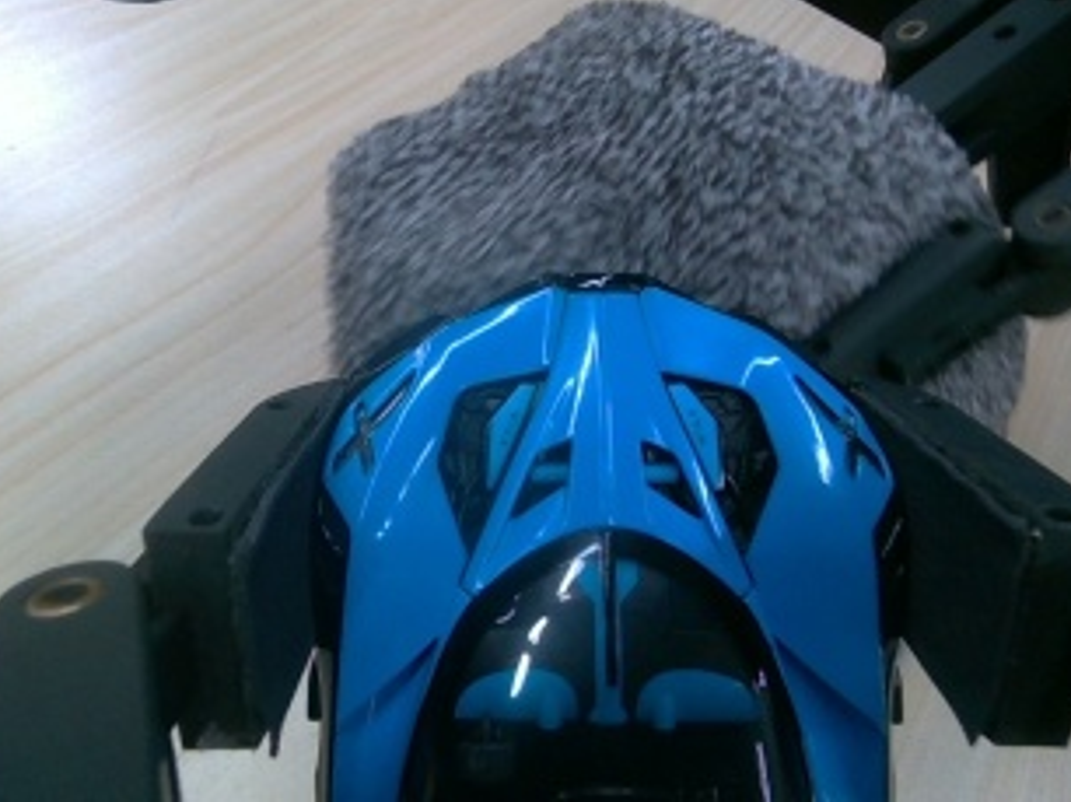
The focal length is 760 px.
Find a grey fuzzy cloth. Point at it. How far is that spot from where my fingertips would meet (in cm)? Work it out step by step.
Where the fingertips would meet: at (590, 426), depth ≈ 11.2 cm
Grey fuzzy cloth: at (652, 148), depth ≈ 11.2 cm
Ahead = object depth - fingertip depth = 11.2 - 11.2 = 0.0 cm
Right of the fingertips ≈ 0.9 cm
Down from the fingertips ≈ -4.1 cm
Distance = √(ahead² + right² + down²) = √(0.0² + 0.9² + (-4.1)²) = 4.2 cm
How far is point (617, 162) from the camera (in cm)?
11.3
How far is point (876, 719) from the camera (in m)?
0.07
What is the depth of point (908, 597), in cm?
7.8
